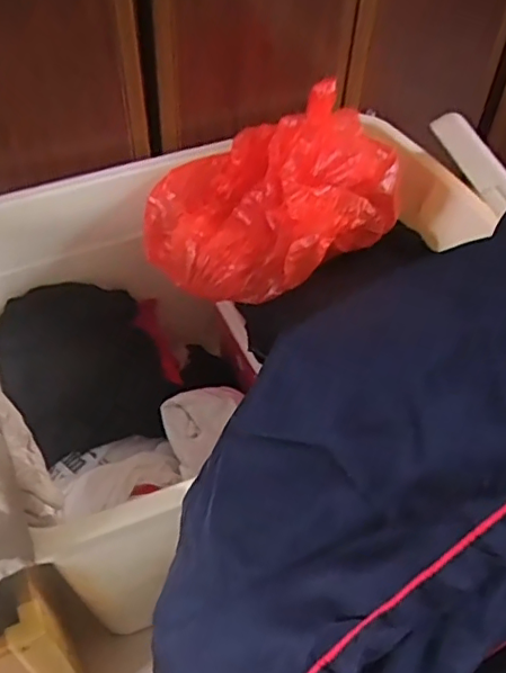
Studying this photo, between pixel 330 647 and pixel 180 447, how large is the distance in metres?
0.48

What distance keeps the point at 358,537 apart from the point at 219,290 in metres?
0.43

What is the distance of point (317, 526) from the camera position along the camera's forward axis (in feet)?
1.42

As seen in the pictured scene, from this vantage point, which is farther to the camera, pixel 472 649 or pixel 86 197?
pixel 86 197

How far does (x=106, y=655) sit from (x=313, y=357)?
593 millimetres

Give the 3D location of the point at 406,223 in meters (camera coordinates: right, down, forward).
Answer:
(0.214, -0.157, 0.920)

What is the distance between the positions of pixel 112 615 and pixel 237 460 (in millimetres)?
393

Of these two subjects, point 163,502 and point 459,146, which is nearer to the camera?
point 163,502

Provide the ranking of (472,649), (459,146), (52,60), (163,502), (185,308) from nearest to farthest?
(472,649), (163,502), (459,146), (52,60), (185,308)

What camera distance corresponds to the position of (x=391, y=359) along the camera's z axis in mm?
427

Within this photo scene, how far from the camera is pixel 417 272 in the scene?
1.390 feet

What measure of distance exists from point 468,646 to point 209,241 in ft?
1.84

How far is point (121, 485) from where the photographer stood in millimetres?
784

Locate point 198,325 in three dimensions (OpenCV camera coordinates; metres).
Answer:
(-0.089, -0.016, 1.042)

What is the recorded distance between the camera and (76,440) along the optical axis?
82.9cm

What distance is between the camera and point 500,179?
707 millimetres

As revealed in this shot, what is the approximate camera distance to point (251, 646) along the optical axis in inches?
15.79

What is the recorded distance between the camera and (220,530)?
0.47 metres

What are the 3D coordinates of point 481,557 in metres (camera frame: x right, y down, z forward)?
(0.124, 0.121, 0.347)

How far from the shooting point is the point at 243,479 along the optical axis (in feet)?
1.59

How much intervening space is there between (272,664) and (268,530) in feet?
0.30

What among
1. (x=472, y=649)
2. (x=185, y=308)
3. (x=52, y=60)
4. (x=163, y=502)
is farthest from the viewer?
(x=185, y=308)
